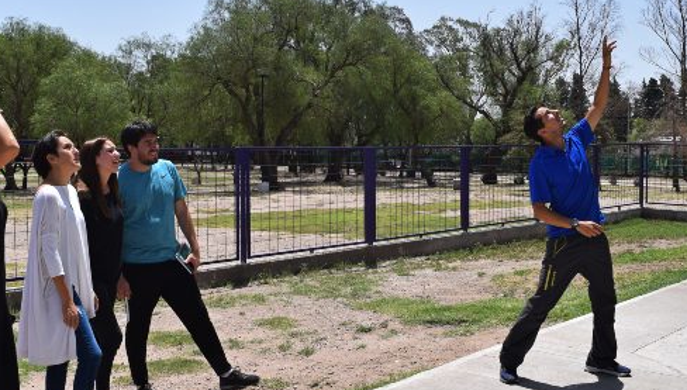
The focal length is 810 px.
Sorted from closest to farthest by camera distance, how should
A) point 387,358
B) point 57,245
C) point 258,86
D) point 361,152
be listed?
point 57,245, point 387,358, point 361,152, point 258,86

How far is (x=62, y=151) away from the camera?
434 cm

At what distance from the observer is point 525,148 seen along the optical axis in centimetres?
1655

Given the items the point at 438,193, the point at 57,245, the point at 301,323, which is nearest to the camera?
the point at 57,245

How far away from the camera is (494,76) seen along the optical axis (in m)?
45.8

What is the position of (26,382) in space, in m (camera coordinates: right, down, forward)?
(-2.37, 1.40, 6.19)

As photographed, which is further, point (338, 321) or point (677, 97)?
point (677, 97)

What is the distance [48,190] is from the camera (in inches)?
166

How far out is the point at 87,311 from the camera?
440 cm

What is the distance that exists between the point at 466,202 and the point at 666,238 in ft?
13.1

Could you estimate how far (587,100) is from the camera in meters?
47.7

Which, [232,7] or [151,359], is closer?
[151,359]

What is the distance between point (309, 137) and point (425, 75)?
7.75 metres

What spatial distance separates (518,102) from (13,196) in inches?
1390

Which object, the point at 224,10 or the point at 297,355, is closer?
the point at 297,355

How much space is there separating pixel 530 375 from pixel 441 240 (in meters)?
8.00

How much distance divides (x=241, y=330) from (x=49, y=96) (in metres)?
33.5

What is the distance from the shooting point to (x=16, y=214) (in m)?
16.8

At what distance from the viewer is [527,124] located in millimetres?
5154

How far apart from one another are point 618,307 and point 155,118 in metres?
51.3

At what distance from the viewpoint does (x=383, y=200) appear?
566 inches

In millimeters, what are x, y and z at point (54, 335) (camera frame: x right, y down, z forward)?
(-1454, 709, 4162)

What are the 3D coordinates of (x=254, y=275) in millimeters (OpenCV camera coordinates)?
(-1153, 1040, 10549)
